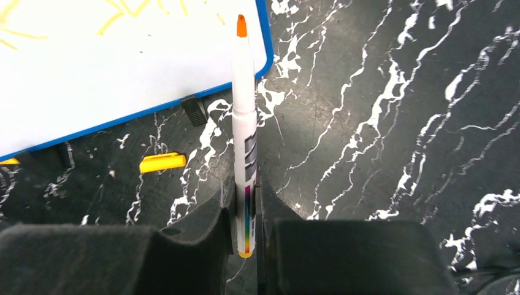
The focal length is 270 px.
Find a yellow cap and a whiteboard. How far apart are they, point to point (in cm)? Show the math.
Yellow cap: at (167, 161), depth ≈ 25.1 cm
Whiteboard: at (105, 59), depth ≈ 17.7 cm
Gap in the image plane ≈ 7.3 cm
Depth gap = 25.1 - 17.7 = 7.4 cm
Total distance = √(gap in the image plane² + depth gap²) = √(7.3² + 7.4²) = 10.4 cm
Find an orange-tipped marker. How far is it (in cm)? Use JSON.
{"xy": [243, 30], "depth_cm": 8.5}
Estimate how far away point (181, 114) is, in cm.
25.4
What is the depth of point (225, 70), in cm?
21.2
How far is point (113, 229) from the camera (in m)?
0.03
